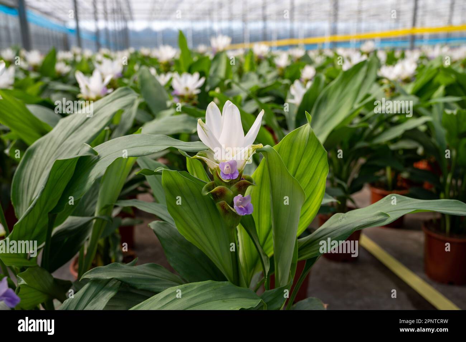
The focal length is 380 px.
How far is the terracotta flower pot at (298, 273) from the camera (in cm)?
160.4
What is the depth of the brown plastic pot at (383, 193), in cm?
245.5
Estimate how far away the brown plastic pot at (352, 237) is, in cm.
204.9
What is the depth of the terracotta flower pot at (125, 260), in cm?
162.0
